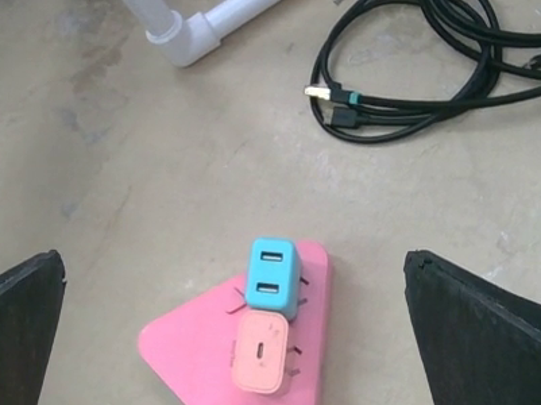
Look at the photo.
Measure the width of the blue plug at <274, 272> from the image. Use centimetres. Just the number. 2.9
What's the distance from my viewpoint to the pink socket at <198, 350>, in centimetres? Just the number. 36.0
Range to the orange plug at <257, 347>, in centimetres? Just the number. 31.6
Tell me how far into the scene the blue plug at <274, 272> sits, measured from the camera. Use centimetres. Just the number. 32.8
